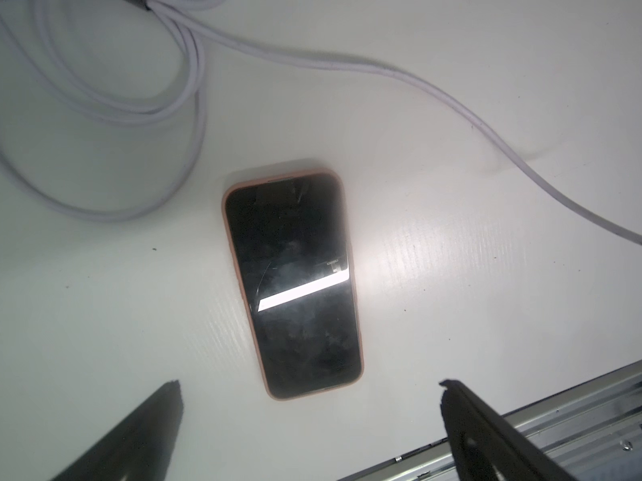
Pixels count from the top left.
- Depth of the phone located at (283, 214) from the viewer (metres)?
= 0.163
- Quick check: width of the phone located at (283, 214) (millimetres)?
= 73
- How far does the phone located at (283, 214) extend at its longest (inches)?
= 5.8
